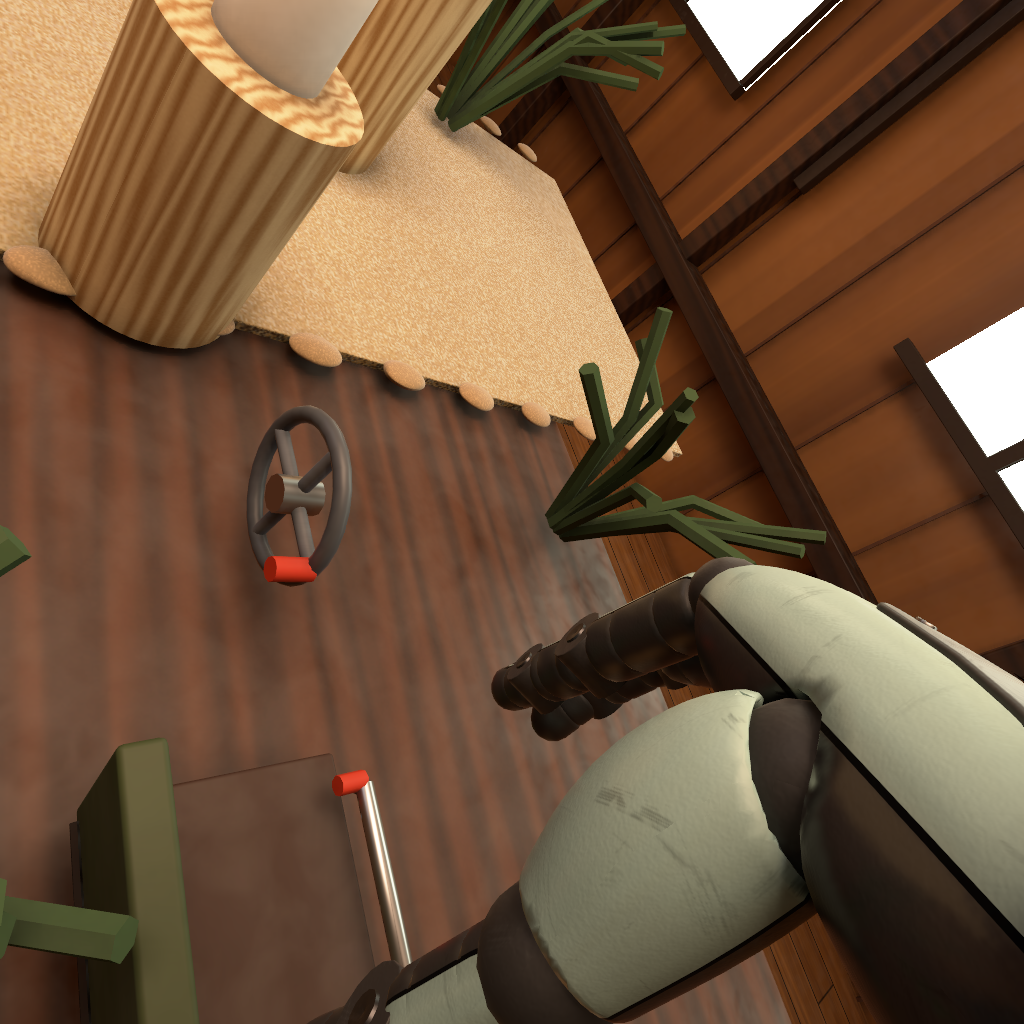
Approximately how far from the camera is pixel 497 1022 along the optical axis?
81mm

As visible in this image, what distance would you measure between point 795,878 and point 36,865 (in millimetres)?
425

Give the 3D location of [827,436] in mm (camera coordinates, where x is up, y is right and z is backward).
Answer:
(268, 1120, -2431)

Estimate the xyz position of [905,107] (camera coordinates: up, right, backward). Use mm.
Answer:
(1334, 1298, -2259)

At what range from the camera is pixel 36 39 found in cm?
62.4

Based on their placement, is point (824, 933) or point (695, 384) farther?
point (695, 384)

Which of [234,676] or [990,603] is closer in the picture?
[234,676]

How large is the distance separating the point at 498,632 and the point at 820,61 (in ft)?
9.357

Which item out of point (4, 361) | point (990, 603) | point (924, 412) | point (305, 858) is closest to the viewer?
point (305, 858)

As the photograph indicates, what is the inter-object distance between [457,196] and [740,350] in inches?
69.66

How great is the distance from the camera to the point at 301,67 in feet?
1.418

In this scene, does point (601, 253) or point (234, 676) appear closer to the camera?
point (234, 676)

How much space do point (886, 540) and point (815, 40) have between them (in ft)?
6.236

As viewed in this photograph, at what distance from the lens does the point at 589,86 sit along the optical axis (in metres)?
3.071

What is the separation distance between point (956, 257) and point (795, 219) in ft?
1.934

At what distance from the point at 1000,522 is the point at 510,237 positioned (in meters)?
1.801

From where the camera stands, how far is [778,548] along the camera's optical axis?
0.640 metres

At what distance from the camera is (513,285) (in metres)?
1.090

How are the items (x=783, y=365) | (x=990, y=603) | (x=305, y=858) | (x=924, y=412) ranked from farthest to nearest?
(x=783, y=365) → (x=924, y=412) → (x=990, y=603) → (x=305, y=858)

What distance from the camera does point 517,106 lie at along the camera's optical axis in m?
3.423

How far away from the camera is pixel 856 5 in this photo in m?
2.490

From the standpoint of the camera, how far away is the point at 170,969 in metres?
0.229

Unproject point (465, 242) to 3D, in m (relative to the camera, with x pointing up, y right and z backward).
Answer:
(0.411, -0.071, -1.044)
